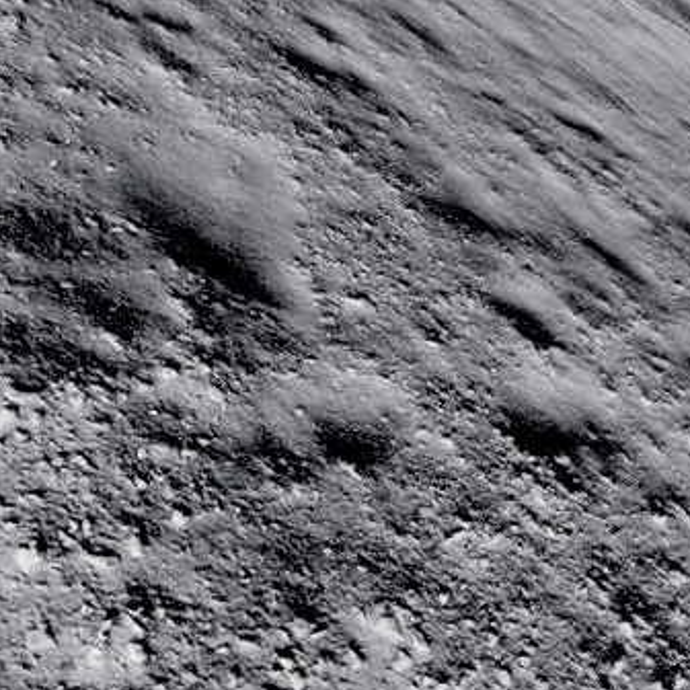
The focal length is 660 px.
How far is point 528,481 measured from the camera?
3910 millimetres

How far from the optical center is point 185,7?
5.78 m

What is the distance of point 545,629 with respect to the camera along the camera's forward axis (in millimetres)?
3359

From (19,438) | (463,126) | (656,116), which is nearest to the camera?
(19,438)

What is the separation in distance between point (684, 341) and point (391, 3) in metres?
5.96

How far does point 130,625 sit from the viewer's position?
2647 mm

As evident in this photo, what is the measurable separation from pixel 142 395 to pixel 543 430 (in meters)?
2.43

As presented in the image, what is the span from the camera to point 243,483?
3159mm

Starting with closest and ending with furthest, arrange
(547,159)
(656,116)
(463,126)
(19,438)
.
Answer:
(19,438) → (463,126) → (547,159) → (656,116)

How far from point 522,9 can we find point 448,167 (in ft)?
26.2

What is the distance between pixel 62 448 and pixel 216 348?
892 mm

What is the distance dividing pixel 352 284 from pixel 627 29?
15.5 m

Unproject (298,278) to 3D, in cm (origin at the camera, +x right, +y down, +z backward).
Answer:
(-28, -44, -415)

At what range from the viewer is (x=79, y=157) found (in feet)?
13.1

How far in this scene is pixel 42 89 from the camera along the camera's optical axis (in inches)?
166

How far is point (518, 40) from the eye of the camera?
10.1m

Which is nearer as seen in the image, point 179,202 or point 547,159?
point 179,202

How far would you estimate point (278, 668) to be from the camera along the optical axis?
109 inches

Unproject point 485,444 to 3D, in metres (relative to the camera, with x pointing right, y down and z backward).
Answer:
(0.83, 0.55, -3.94)

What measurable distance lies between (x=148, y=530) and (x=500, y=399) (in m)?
2.27

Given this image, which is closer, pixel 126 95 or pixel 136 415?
pixel 136 415

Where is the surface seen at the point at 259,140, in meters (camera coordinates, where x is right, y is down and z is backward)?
(-0.65, -1.58, -4.92)

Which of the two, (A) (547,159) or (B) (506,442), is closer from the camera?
(B) (506,442)
